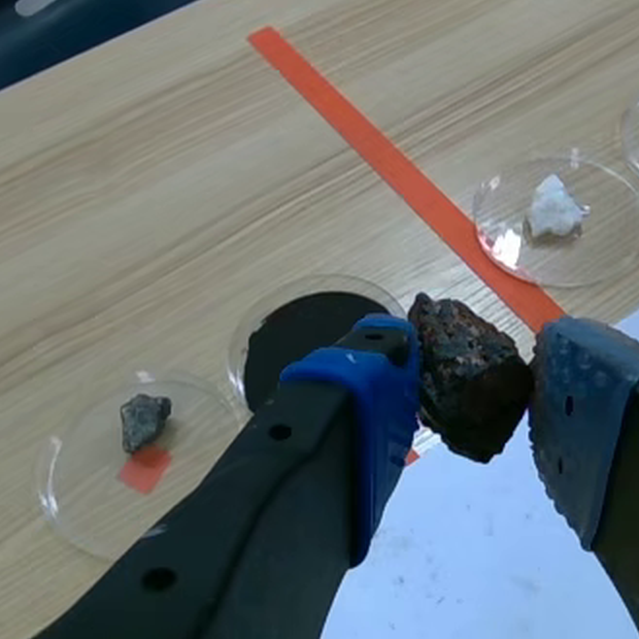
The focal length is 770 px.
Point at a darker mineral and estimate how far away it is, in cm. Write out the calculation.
Location: (474, 373)
Opposite edges: (424, 423), (492, 326)
Size in pixels = sqrt((492 - 424)^2 + (423 - 326)^2) = 118 px
Real size: about 2.4 cm
Depth = focal length * real size / size in pixels = 770 * 2.4 / 118 = 15.7 cm
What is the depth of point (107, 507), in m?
0.332
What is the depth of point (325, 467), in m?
0.106
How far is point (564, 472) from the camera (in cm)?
14.1
